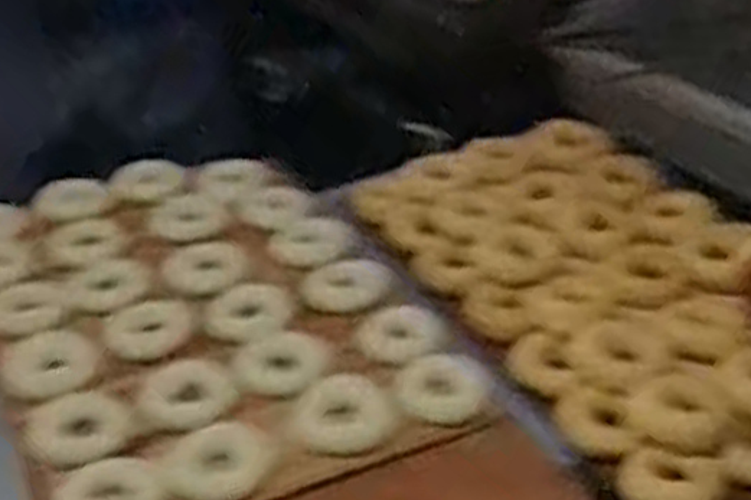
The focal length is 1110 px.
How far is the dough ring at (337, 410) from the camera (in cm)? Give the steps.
Edge pixels: (288, 419), (399, 419)
Actual size: about 10.0 cm
Size in pixels = 399 - 288 = 111 px
Depth = focal length * actual size / size in pixels = 1110 * 10.0 / 111 = 100.0 cm
